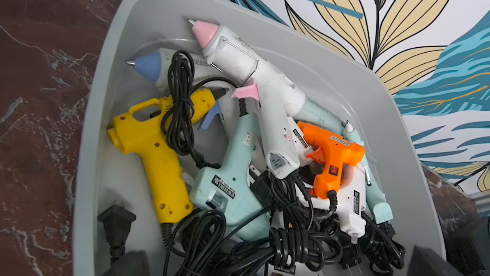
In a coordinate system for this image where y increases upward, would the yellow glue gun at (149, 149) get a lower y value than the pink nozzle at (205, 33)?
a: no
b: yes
b
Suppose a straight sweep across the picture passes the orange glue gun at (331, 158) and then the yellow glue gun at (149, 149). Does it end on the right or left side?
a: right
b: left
b
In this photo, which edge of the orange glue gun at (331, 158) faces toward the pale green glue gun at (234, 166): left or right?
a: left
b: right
a
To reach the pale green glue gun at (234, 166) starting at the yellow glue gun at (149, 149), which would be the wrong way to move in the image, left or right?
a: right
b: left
b
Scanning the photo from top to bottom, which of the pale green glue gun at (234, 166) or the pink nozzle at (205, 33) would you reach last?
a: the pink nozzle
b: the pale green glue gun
b
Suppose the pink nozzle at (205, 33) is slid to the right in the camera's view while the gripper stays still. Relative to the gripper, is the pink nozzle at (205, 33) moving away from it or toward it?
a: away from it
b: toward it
b
